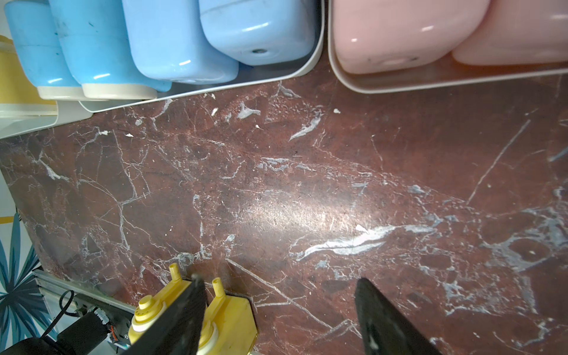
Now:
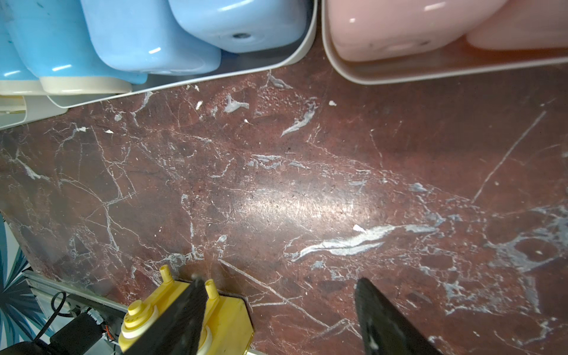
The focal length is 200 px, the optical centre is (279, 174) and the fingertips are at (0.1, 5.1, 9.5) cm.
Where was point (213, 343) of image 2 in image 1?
[219, 339]
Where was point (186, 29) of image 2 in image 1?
[213, 44]
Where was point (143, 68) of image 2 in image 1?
[172, 77]
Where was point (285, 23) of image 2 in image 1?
[297, 41]
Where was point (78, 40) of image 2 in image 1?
[118, 53]
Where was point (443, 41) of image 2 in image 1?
[432, 57]
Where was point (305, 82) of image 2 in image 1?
[312, 92]
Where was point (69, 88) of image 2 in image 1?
[107, 93]
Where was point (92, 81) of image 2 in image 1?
[125, 88]
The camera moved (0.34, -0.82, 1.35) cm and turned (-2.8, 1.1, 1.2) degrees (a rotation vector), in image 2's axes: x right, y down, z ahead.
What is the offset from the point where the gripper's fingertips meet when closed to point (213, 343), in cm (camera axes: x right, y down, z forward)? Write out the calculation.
In image 1: (219, 339)
Lens distortion: small
With the camera's turn undone = (219, 339) rotated by (2.8, -1.1, -1.2) degrees = (220, 325)
Shift in y = 325 - 343 = -18 px
Pixels from centre = 325 - 174 = 151 px
Depth = (focal length · move down - pixels from centre · move ahead) / shift = (200 · (-0.82) - 151 · 1.35) / (-18) = (-164 - 203.85) / (-18) = -367.85 / (-18) = 20.4 cm
Right of the camera ≈ -6.7 cm
Down from the camera ≈ 16.1 cm
Offset = (right, down, depth) - fingertips = (-6.7, 16.1, 20.4) - (0.1, 5.1, 9.5) = (-6.8, 11.0, 10.9) cm
Is that point where the fingertips would close? no
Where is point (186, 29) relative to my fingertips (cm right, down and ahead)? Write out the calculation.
In image 1: (213, 44)
Lens distortion: small, but non-square pixels can throw off triangulation
Depth by eye ≈ 9.2 cm
Right of the camera ≈ -4.3 cm
Down from the camera ≈ -6.2 cm
Offset = (right, down, depth) - fingertips = (-4.3, -6.2, 9.2) - (0.1, 5.1, 9.5) = (-4.4, -11.3, -0.3) cm
Is that point where the fingertips would close? no
